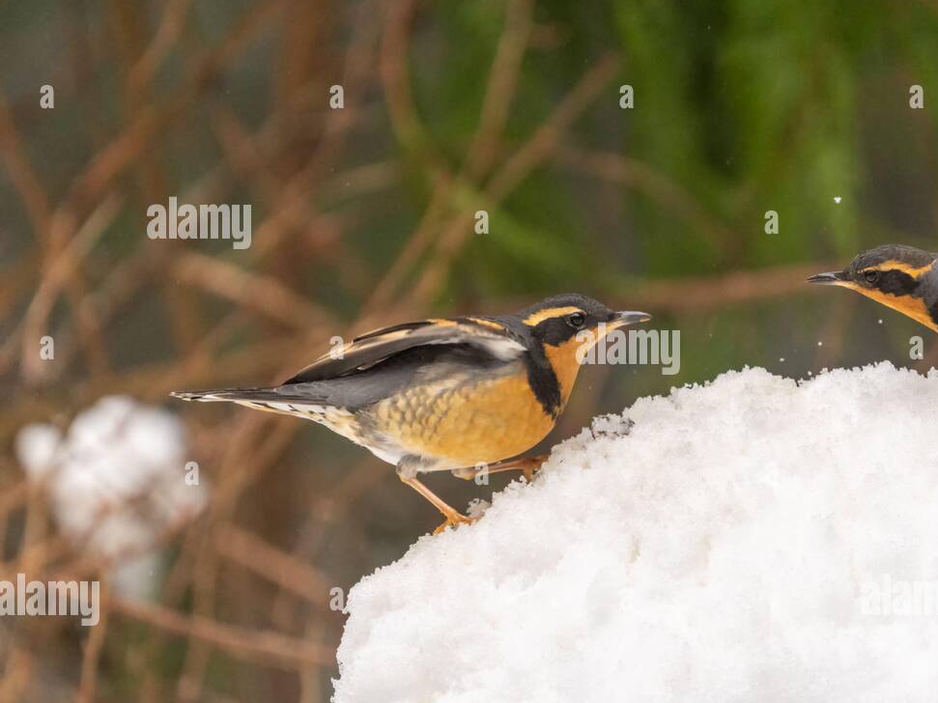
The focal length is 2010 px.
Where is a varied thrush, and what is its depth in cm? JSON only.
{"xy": [447, 388], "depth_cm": 94.8}
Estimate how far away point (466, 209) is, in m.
1.42
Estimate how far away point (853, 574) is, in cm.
86.4
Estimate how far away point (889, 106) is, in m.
1.42
